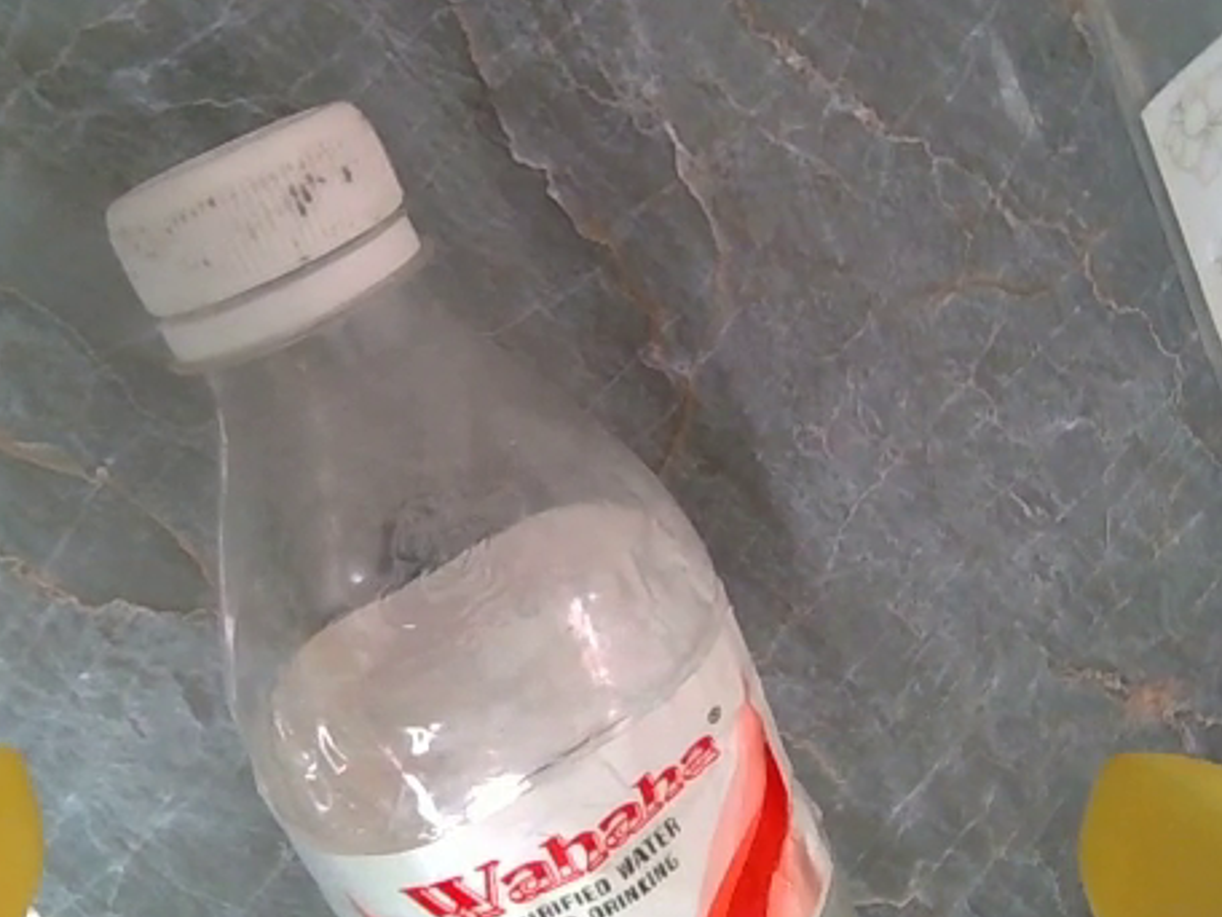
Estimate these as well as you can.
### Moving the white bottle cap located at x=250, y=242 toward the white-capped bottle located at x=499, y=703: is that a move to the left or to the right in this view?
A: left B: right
B: right

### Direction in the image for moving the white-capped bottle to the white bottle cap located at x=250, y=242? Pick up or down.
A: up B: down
A: up

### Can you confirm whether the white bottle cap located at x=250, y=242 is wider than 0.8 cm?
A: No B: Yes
B: Yes

